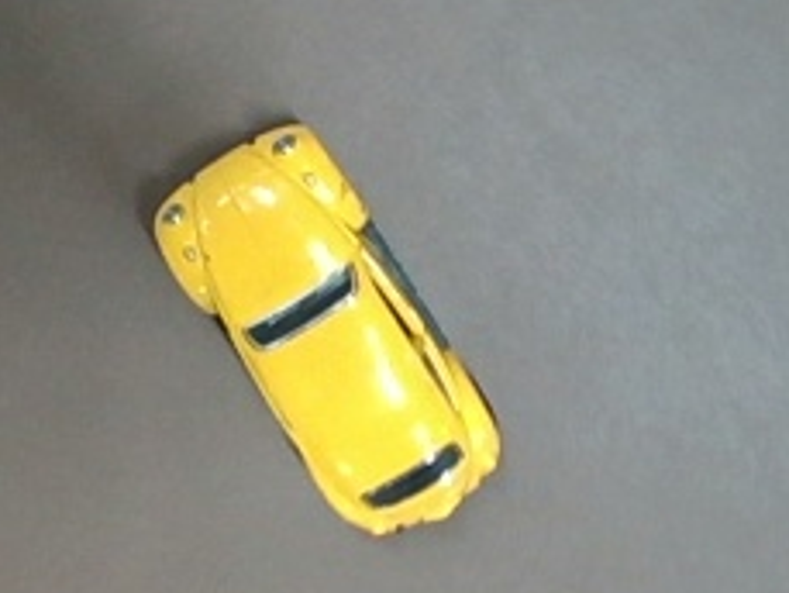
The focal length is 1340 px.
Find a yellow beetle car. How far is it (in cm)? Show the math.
Position in the image: (267, 239)
Edge pixels: (215, 160), (452, 507)
Size in pixels = √((452 − 215)² + (507 − 160)²) = 420 px
Physical size ≈ 9.8 cm
Distance from the camera = focal length × physical size / size in pixels = 1340 × 9.8 / 420 = 31.3 cm
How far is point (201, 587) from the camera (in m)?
0.351
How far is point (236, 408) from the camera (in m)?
0.340
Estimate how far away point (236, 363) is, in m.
0.338
